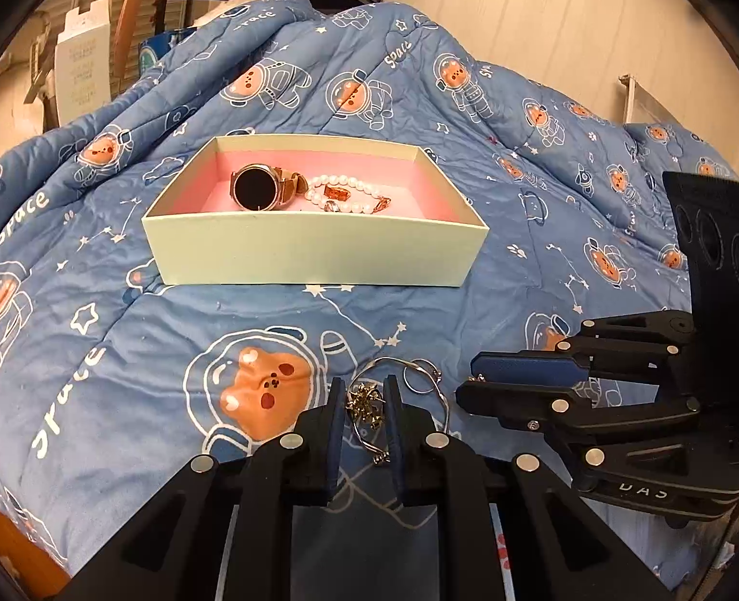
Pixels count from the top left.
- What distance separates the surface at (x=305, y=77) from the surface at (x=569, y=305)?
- About 40.0 cm.
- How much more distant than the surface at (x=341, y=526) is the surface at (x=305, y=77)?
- About 21.2 cm.
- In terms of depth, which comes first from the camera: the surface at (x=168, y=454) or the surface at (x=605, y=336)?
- The surface at (x=168, y=454).
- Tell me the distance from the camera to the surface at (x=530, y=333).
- About 18.6 cm.
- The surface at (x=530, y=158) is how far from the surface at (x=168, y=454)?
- About 62.9 cm.
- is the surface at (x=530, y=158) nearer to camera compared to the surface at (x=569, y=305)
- No.
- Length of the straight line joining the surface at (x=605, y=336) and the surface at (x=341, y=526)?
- About 15.3 cm.
